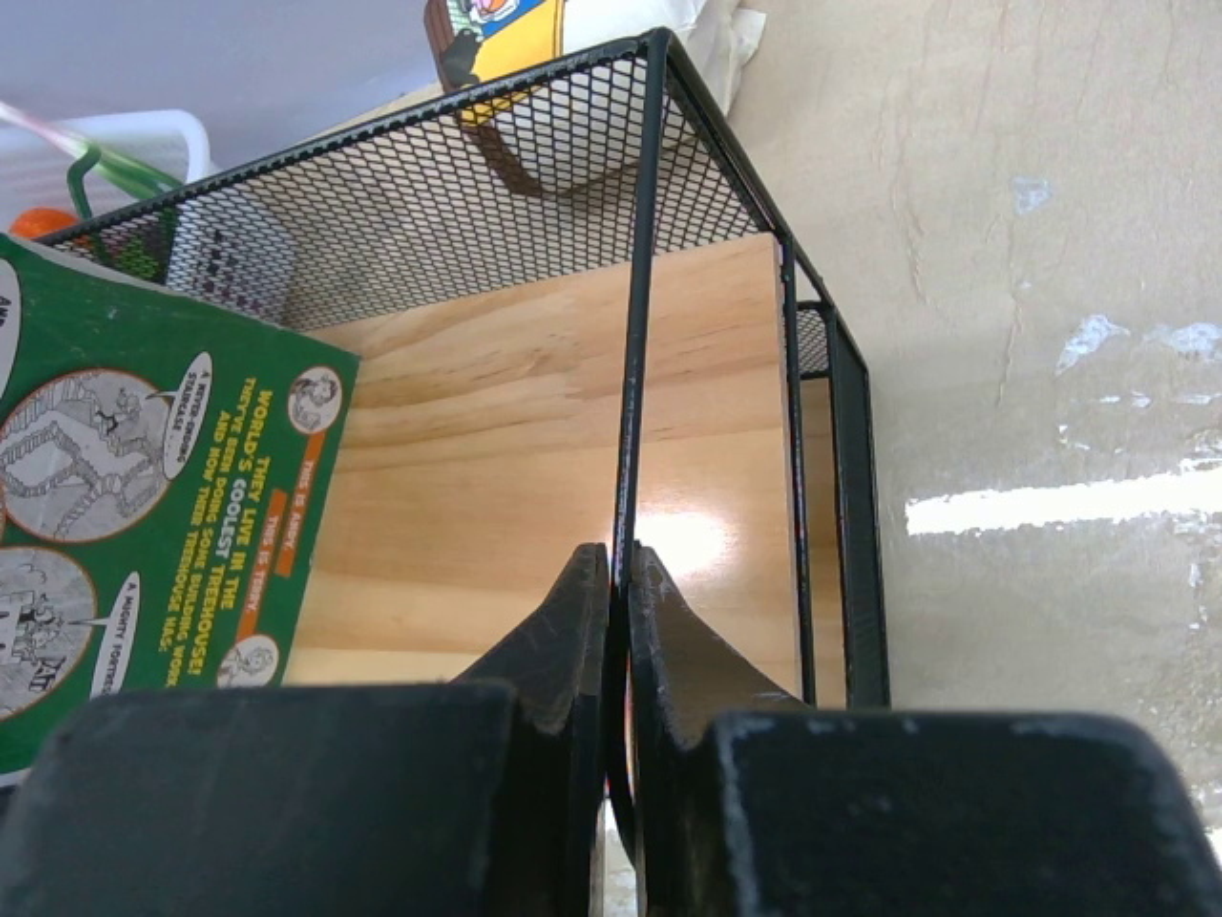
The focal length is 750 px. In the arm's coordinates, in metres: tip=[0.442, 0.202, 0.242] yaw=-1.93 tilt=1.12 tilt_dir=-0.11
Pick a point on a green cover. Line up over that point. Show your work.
Green cover: at (172, 425)
Going straight down, the gripper lands at: (716, 574)
Error right in the picture ≈ -0.125 m
Error up in the picture ≈ 0.038 m
Picture right, in the arm's axes = (cos(yaw), sin(yaw)) = (cos(-1.93), sin(-1.93)) = (-0.352, -0.936)
Picture up, in the arm's axes = (-sin(yaw), cos(yaw)) = (0.936, -0.352)
Move = error right × picture right + error up × picture up = -0.125 × (-0.352, -0.936) + 0.038 × (0.936, -0.352) = (0.080, 0.104) m
Target = tip + move = (0.442, 0.202) + (0.080, 0.104) = (0.522, 0.306) m
Distance to move = √(0.080² + 0.104²) = 0.131 m
Lined up before moving (within 0.02 m)? 0.131 ≥ 0.02, so no
